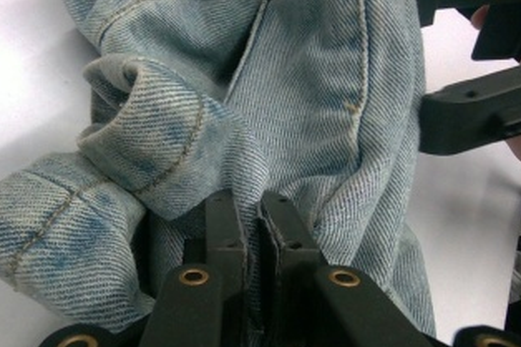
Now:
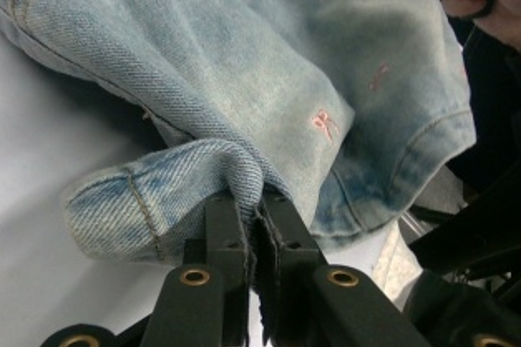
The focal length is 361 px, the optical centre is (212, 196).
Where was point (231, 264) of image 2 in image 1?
on the gripper
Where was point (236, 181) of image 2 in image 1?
moved
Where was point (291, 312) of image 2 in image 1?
on the gripper
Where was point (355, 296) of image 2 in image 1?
on the gripper
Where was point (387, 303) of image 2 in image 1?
on the gripper
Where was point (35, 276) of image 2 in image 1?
out of view
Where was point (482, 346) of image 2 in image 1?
on the gripper
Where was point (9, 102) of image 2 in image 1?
out of view
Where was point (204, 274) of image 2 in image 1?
on the gripper
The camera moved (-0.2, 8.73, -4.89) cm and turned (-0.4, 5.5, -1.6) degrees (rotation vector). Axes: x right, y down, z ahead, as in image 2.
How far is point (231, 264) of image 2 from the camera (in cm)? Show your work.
Same point in image 1: it moves with the camera, so can't triangulate
Depth ≈ 7.8 cm
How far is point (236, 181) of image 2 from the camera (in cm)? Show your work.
Same point in image 1: it moved, so can't triangulate
Depth ≈ 10.4 cm
